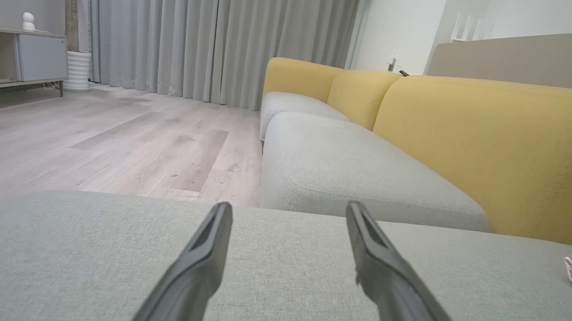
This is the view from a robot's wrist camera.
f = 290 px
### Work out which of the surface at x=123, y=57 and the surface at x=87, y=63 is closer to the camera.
Checking the surface at x=123, y=57 against the surface at x=87, y=63, the one with less depth is the surface at x=87, y=63.

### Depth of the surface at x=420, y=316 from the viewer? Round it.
The surface at x=420, y=316 lies at roughly 6 cm from the camera.

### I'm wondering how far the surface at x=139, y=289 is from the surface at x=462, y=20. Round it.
In the real scene, the surface at x=462, y=20 and the surface at x=139, y=289 are separated by 212 cm, point to point.

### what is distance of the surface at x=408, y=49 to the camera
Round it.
The camera's distance to the surface at x=408, y=49 comes out to 210 cm.

